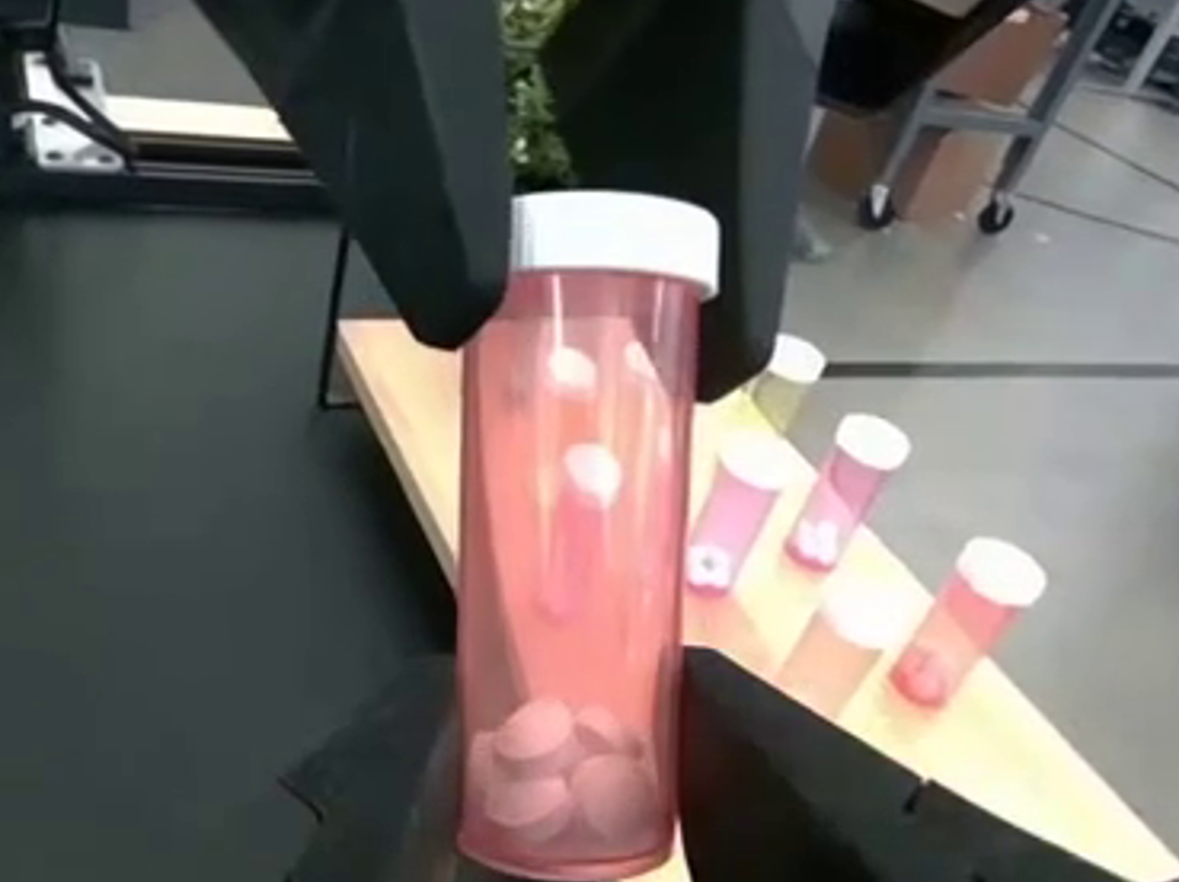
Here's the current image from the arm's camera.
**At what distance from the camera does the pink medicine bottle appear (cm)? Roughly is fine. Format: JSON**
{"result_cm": 10}

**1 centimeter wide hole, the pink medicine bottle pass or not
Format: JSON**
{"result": false}

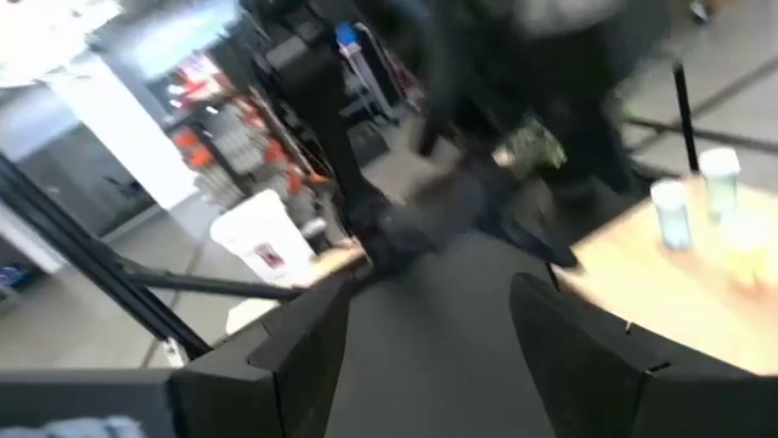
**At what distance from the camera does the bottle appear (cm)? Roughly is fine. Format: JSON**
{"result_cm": 37}

